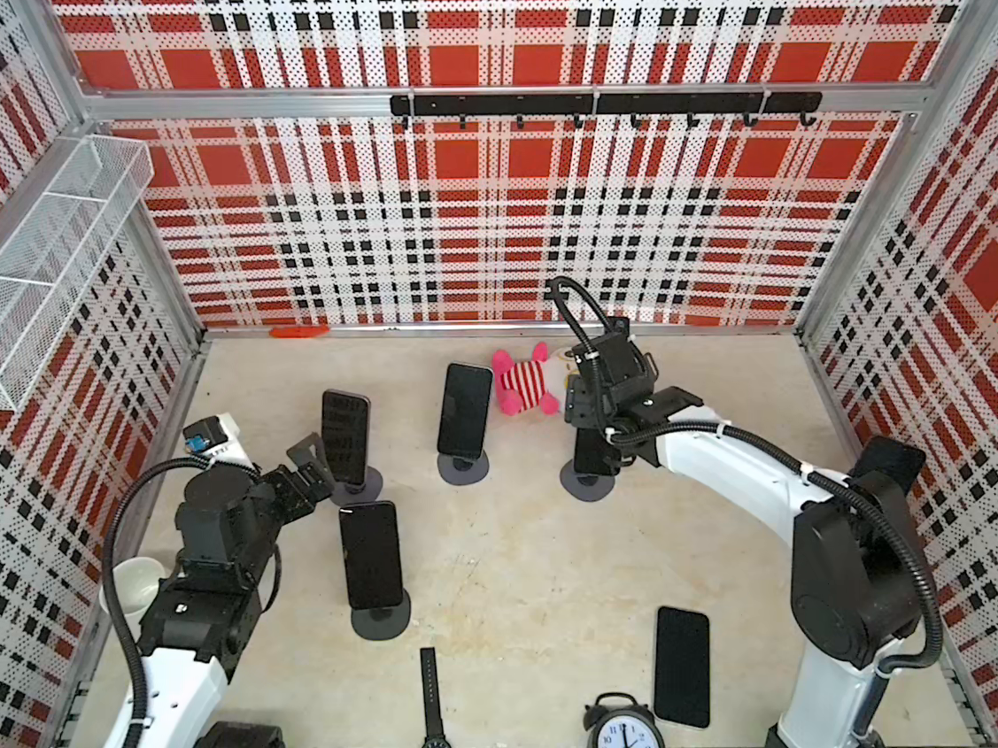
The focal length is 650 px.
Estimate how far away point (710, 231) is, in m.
1.129
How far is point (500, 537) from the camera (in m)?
0.971
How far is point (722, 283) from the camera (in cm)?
120.9
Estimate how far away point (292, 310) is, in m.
1.259
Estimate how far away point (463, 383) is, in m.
0.952
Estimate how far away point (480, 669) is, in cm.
84.3
